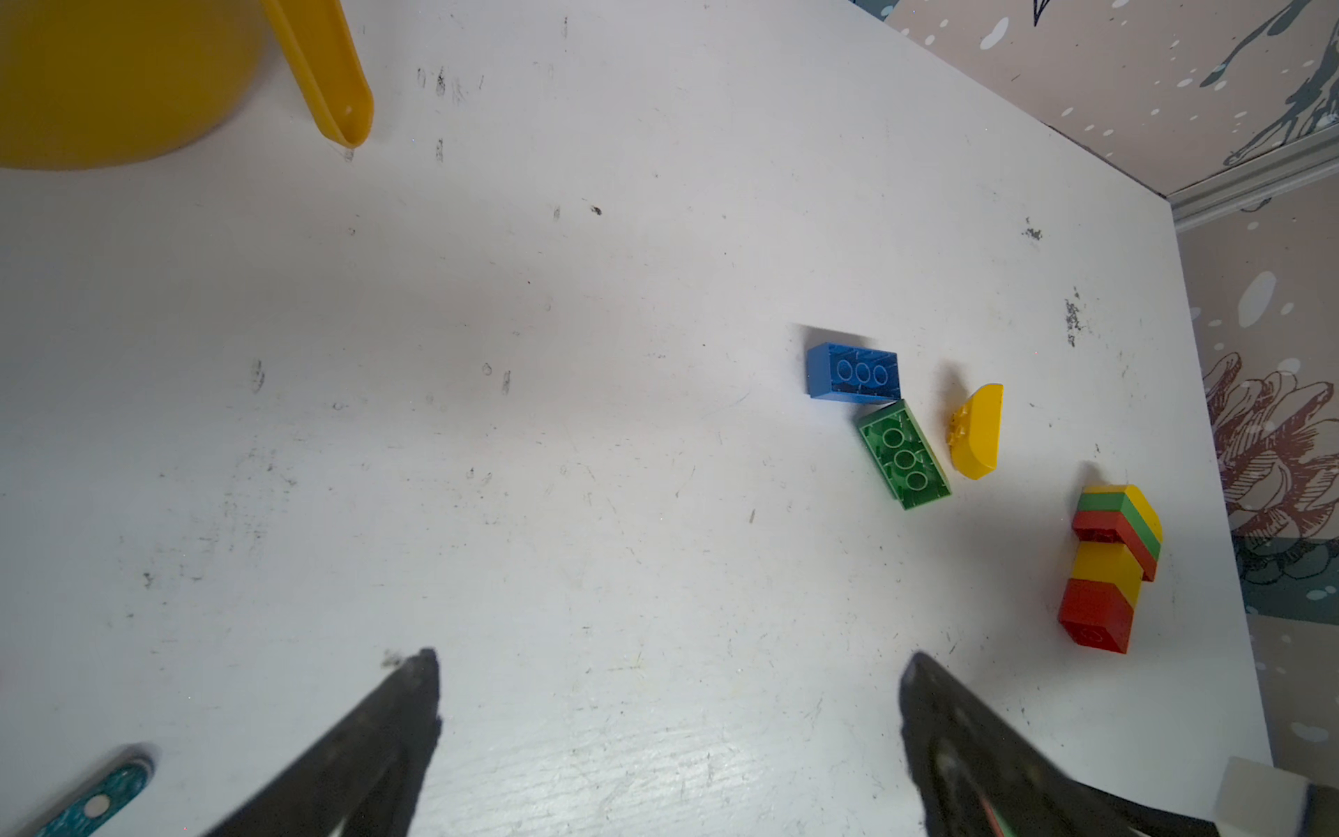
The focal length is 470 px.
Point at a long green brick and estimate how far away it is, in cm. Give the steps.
Pixel: (890, 431)
Endpoints: (879, 410), (927, 502)
Size in pixels = sqrt((927 - 879)^2 + (502 - 410)^2) = 104 px
Real size ≈ 6.8 cm
Depth = focal length * real size / size in pixels = 470 * 6.8 / 104 = 30.7 cm
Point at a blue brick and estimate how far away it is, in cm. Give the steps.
Pixel: (853, 373)
Endpoints: (851, 402), (857, 347)
Size in pixels = sqrt((857 - 851)^2 + (402 - 347)^2) = 55 px
Real size ≈ 3.5 cm
Depth = focal length * real size / size in pixels = 470 * 3.5 / 55 = 29.9 cm
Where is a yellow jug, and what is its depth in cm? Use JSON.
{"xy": [123, 77], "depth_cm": 15.5}
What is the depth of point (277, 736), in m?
0.18
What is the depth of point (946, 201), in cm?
42.0
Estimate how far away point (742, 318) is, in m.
0.30
